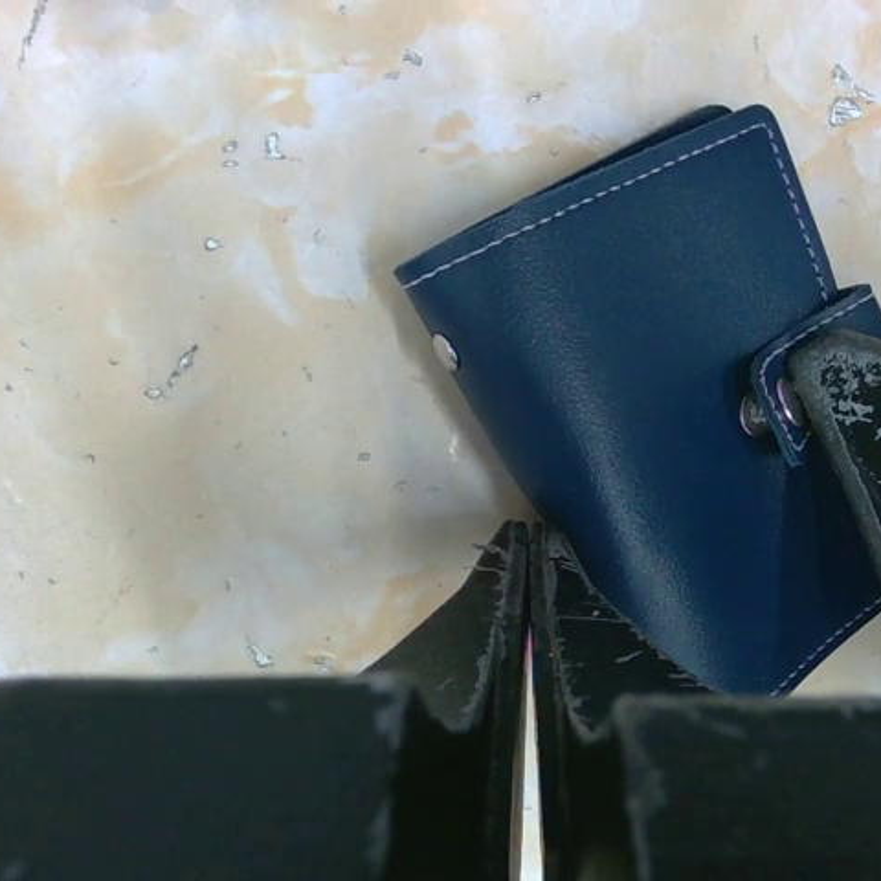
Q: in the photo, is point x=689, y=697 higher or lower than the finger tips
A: Lower.
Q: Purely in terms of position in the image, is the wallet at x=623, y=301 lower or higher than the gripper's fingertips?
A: Higher.
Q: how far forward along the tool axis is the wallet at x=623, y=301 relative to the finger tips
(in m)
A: 0.024 m.
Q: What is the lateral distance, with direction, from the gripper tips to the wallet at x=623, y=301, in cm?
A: Right: 1.6 cm.
